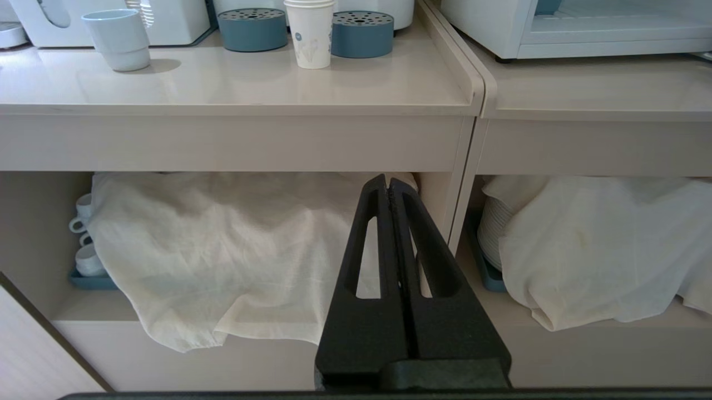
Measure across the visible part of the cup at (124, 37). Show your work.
Physical size ≈ 7.4 cm
Edges: (95, 48), (145, 30)
Size in pixels = sqrt((145 - 95)^2 + (48 - 30)^2) = 53 px
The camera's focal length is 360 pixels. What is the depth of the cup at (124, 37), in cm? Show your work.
Distance = focal length * physical size / size in pixels = 360 * 7.4 / 53 = 50.3 cm
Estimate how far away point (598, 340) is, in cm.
80.3
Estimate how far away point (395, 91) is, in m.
0.49
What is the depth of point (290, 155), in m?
0.50
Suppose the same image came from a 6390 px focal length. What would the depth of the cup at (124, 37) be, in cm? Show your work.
Distance = focal length * physical size / size in pixels = 6390 * 7.4 / 53 = 892.2 cm
